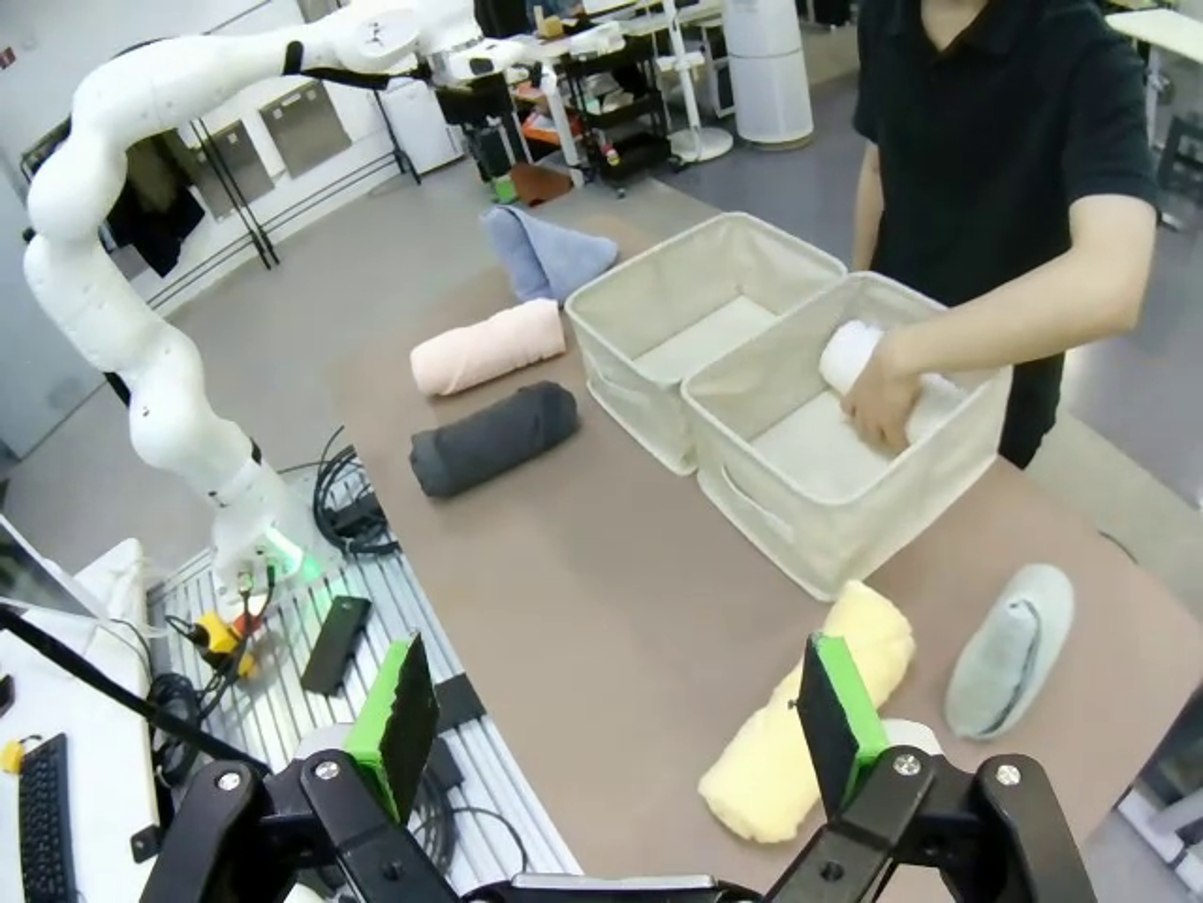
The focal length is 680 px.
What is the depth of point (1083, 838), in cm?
40.4
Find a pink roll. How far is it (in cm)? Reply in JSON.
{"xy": [461, 358], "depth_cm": 90.9}
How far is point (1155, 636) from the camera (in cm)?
49.1
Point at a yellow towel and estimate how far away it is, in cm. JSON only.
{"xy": [762, 789], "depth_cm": 45.7}
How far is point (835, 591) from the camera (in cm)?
61.2
